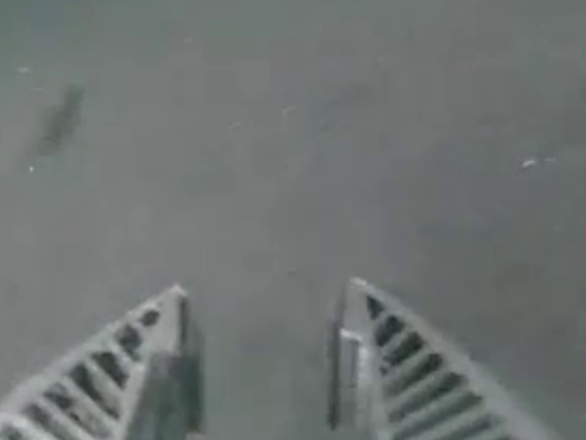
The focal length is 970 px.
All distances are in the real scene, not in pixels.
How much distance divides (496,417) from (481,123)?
6.04 inches

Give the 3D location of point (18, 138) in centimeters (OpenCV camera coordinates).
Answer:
(-8.7, -2.6, 30.6)

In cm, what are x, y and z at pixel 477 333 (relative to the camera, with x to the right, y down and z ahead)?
(4.4, 2.7, 23.3)

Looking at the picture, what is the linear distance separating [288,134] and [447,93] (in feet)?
0.149

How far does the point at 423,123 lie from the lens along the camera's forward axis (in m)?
0.262

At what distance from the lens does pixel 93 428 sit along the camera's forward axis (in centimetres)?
11.2

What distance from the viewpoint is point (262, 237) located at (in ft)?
0.861

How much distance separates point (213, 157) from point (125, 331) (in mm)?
153

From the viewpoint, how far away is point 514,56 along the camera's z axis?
262 millimetres

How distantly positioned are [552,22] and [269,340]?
114 millimetres

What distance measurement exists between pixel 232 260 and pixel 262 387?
37 mm

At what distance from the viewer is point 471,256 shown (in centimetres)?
24.2

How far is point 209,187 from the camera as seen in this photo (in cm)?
27.5

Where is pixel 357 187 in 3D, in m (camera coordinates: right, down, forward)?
(0.017, -0.009, 0.260)

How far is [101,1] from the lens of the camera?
32.0cm

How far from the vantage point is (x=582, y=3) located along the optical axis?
0.263 meters

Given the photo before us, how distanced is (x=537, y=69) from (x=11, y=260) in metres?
0.159

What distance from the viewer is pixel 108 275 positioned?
0.273 m
